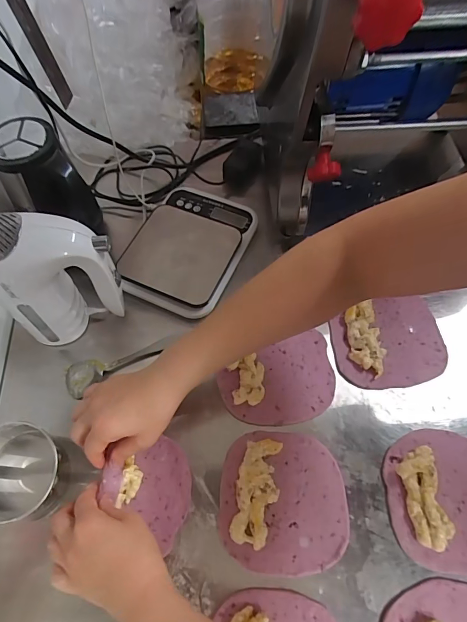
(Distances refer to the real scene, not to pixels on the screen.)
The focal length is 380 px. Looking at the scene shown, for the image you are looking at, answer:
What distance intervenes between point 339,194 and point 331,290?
0.346m

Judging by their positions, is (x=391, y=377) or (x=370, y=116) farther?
(x=370, y=116)

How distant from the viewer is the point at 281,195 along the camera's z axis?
0.489 meters

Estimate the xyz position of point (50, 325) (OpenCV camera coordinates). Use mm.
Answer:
(-221, 19, 428)

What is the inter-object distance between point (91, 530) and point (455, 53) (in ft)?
1.707

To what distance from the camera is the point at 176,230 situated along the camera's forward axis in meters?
0.527

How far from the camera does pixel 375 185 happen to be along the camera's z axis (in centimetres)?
64.1

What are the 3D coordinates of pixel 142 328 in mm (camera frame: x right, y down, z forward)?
(-133, 27, 529)

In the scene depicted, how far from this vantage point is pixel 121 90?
60.2cm

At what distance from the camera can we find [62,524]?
0.331 m

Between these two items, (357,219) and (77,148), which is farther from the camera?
(77,148)

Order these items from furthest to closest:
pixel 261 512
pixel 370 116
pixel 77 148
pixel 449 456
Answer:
pixel 77 148 → pixel 370 116 → pixel 449 456 → pixel 261 512

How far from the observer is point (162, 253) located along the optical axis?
0.506 m

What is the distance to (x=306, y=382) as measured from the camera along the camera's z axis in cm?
46.8

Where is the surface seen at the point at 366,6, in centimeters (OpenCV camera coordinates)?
(8.7, -20.4, 27.5)

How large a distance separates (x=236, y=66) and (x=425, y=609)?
996 mm

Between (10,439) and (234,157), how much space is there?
0.503m

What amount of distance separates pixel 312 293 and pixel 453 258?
10.1 cm

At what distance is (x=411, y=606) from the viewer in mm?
366

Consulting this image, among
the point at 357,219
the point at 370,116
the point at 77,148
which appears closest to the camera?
the point at 357,219

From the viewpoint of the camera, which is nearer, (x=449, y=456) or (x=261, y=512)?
(x=261, y=512)

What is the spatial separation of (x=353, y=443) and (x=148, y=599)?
0.895 ft

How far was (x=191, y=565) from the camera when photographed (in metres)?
0.370
